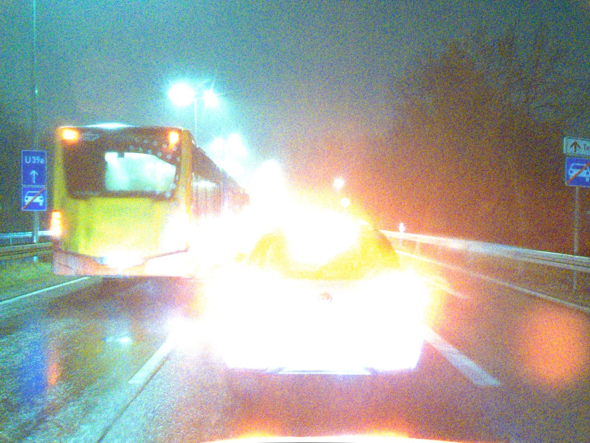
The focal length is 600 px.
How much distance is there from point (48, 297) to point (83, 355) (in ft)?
4.29

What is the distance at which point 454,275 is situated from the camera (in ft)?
53.2

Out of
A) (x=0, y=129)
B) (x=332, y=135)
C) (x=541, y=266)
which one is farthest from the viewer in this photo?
(x=541, y=266)

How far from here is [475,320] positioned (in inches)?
361

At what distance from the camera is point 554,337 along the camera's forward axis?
7.89 meters

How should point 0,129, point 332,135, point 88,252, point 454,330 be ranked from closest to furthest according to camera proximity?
point 332,135 → point 454,330 → point 88,252 → point 0,129

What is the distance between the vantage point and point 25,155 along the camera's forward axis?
15802mm

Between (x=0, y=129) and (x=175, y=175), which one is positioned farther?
(x=0, y=129)

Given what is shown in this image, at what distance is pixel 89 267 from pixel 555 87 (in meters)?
22.8

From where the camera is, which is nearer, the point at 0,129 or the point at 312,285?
the point at 312,285

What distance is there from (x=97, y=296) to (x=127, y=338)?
981mm

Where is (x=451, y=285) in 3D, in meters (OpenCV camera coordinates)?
(3.69, 1.44, 14.00)

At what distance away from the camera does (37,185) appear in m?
15.9

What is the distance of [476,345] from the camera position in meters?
7.34

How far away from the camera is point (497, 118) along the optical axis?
78.4 feet

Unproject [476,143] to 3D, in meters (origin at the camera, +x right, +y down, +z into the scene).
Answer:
(7.62, -3.09, 24.82)

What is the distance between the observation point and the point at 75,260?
35.2ft

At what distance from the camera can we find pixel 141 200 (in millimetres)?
10769

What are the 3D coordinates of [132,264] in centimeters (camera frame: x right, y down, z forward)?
(-291, 74, 1074)

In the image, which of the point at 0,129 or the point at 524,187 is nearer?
the point at 0,129

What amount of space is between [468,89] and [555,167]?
12828 millimetres

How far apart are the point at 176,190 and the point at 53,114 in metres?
7.10

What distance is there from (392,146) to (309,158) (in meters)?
48.5
